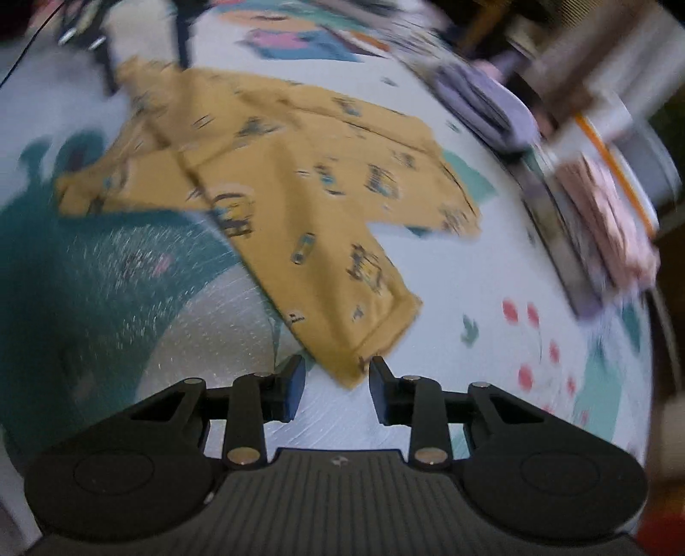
the point at column 479, row 60/the point at column 551, row 351 farther from lens - The point at column 479, row 60
the point at column 318, row 115 depth estimate - 10.2 in
distance between the point at column 479, row 60 and the point at column 189, row 195 - 44.8 in
the point at column 85, row 374 distance from lens - 4.4 in
nearer to lens (the point at column 189, row 195 / the point at column 347, row 178) - The point at column 189, row 195
depth to the point at column 164, row 114 - 7.2 in
distance the point at column 347, row 178 to the point at column 551, row 351 - 10.7 in
real distance the point at column 164, row 114 to the point at column 85, row 374 - 7.1 in
